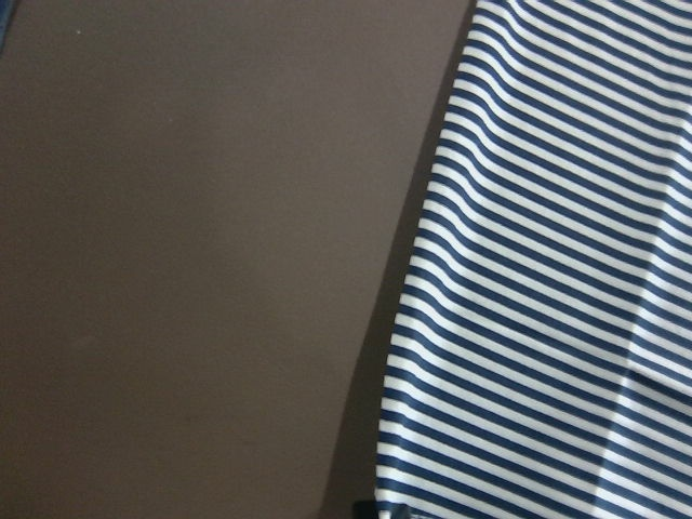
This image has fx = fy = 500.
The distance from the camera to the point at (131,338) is 16.3 centimetres.
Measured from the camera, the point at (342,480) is 16.2 centimetres away.
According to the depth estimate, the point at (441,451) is 16.3 centimetres from the camera.
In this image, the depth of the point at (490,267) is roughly 17.0 centimetres.
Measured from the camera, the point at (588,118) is 17.8 centimetres away.
